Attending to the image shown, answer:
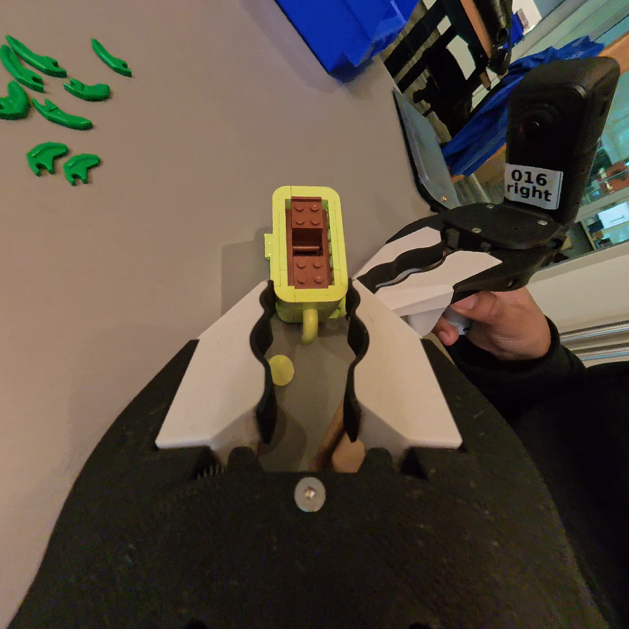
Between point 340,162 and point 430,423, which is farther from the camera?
point 340,162

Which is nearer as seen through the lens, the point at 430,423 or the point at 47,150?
the point at 430,423

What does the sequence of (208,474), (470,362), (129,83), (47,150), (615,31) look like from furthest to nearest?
(615,31)
(470,362)
(129,83)
(47,150)
(208,474)

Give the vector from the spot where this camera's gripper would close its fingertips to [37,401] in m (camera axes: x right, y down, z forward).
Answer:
(-0.094, 0.044, -0.063)

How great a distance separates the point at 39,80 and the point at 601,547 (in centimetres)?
38.4

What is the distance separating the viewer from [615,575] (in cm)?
14.8

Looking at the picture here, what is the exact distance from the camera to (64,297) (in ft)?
0.335

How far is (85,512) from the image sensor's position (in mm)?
51

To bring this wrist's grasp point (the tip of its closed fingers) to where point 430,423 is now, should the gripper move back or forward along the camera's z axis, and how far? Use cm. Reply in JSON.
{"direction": "back", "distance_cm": 8.6}

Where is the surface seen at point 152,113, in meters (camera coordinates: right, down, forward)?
(-0.091, -0.113, 0.148)

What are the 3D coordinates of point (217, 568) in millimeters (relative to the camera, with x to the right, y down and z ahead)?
(-15, 40, 41)

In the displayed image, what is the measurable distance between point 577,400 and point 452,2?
1569mm

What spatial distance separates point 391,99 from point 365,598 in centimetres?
53.1

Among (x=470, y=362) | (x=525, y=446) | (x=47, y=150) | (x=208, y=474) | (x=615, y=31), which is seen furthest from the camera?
(x=615, y=31)

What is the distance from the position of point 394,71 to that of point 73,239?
1706mm

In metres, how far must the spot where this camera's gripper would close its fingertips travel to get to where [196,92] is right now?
0.153

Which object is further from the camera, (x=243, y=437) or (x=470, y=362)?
(x=470, y=362)

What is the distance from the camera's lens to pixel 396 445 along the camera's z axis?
0.211ft

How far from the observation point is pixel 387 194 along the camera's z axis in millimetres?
299

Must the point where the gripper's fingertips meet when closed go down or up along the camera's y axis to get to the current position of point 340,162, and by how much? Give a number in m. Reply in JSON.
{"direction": "up", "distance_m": 0.133}

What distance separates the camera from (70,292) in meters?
0.103

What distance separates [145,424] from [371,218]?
253 millimetres

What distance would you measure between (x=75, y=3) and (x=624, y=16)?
671.3 cm

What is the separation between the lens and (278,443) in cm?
13.8

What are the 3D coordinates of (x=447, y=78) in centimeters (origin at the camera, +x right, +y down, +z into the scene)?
(81.2, -143.8, 161.0)

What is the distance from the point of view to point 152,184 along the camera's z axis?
0.448 feet

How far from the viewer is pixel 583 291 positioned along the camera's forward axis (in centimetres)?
227.8
